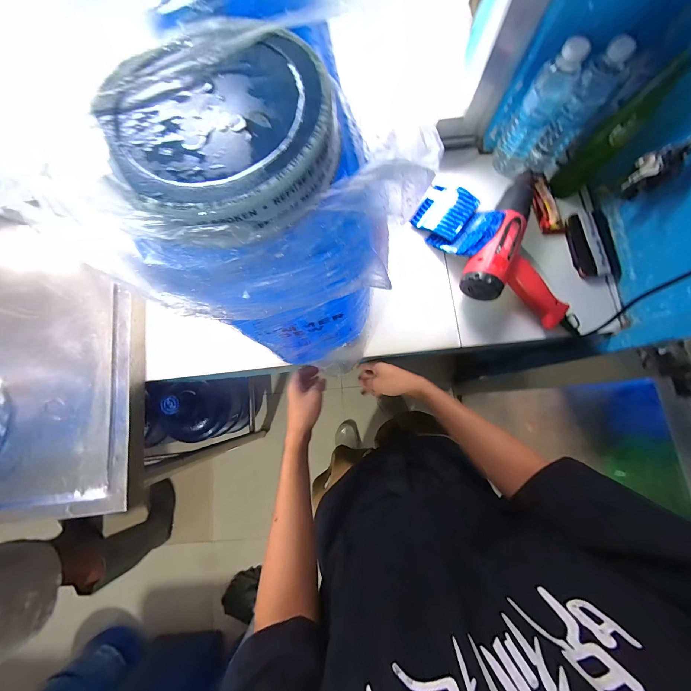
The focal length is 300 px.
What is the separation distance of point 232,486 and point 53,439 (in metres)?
0.995

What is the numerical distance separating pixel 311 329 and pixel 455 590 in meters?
0.259

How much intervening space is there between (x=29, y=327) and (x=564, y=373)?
5.079ft

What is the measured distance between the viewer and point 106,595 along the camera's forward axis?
1.223 m

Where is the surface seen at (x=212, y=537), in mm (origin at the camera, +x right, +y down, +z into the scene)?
(-576, 833, 1283)

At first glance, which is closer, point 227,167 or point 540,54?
point 227,167

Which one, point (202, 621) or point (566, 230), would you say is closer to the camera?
point (566, 230)

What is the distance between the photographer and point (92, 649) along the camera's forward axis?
39.85 inches

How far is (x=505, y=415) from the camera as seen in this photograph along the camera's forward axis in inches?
53.54

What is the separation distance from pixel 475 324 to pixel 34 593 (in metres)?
1.210

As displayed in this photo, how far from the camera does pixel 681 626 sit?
0.545 ft

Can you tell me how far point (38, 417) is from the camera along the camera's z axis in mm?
496

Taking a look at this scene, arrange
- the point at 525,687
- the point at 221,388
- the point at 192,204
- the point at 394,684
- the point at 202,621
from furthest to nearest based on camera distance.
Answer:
the point at 202,621, the point at 221,388, the point at 394,684, the point at 525,687, the point at 192,204

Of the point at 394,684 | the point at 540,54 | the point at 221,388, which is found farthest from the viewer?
the point at 221,388

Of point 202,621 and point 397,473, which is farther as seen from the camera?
point 202,621

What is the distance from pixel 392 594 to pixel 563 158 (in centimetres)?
80.5

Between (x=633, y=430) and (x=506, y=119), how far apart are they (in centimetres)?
128.1

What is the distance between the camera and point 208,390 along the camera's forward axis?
3.204 ft

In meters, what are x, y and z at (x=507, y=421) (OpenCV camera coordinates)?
(0.750, 0.352, 1.367)

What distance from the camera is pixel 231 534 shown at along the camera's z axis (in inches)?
51.58

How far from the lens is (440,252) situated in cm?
57.3

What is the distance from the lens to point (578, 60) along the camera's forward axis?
1.384 feet

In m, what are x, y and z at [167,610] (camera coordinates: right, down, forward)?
(-0.762, 1.131, 1.261)
